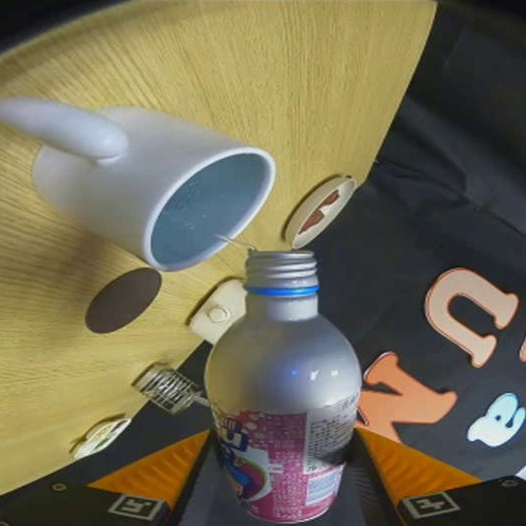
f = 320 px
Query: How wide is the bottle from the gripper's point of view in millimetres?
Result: Somewhere near 59mm.
